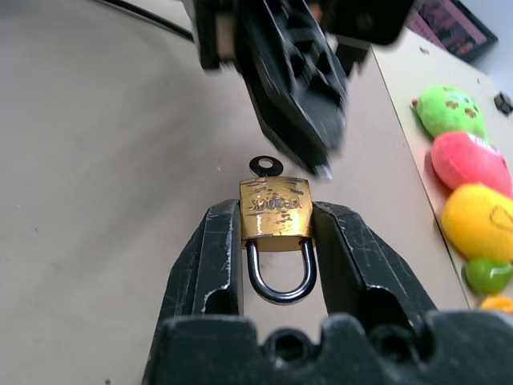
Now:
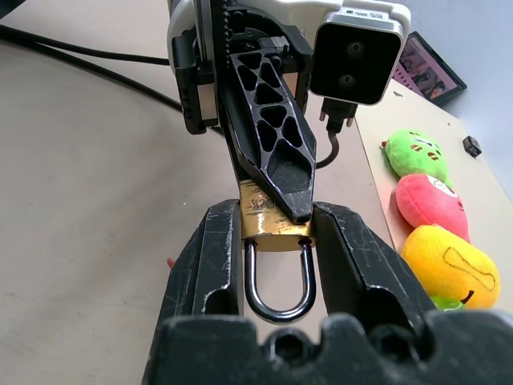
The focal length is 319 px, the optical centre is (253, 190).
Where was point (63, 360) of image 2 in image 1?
[111, 331]
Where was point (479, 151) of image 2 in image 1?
[511, 109]
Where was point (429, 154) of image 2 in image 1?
[466, 110]
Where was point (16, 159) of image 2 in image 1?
[40, 124]
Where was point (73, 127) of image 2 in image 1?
[95, 90]
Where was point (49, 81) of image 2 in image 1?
[64, 41]
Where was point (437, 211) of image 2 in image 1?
[479, 170]
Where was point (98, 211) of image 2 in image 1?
[129, 177]
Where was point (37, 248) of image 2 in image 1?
[71, 217]
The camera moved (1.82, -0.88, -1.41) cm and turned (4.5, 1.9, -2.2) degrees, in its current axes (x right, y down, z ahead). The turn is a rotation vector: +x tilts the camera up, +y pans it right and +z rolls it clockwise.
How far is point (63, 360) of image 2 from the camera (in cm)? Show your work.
Match in image 1: (111, 331)
Lens distortion: small
Corrected for the turn = (111, 331) rotated by (-4.5, -1.9, 2.2) degrees = (86, 359)
Shift in x = 86 − 63 = 23 px
Pixels from centre = 86 − 253 = -167 px
Depth = (focal length × move right − pixels from centre × move ahead) ÷ shift = (319 × 1.82 − (-167) × (-1.41)) ÷ 23 = (580.58 − 235.47) ÷ 23 = 345.11 ÷ 23 = 15.0 cm
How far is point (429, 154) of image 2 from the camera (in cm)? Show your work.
Match in image 1: (466, 110)
Lens distortion: small
Corrected for the turn = (466, 110) rotated by (-4.5, -1.9, 2.2) degrees = (450, 145)
Shift in x = 450 − 429 = 21 px
Pixels from centre = 450 − 253 = 197 px
Depth = (focal length × move right − pixels from centre × move ahead) ÷ shift = (319 × 1.82 − 197 × (-1.41)) ÷ 21 = (580.58 − (-277.77)) ÷ 21 = 858.35 ÷ 21 = 40.9 cm
